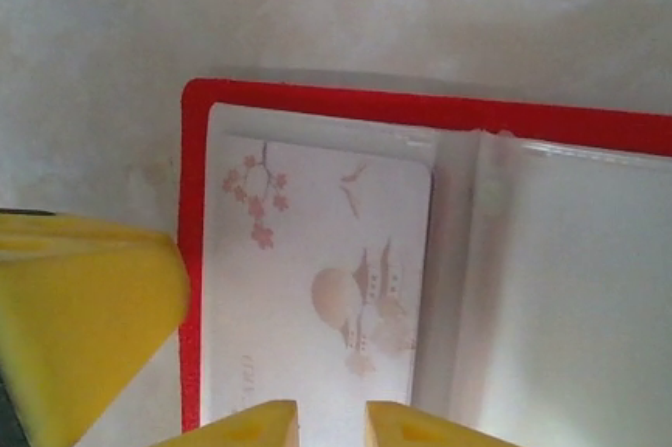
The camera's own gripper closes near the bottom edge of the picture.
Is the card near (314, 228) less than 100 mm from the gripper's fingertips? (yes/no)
yes

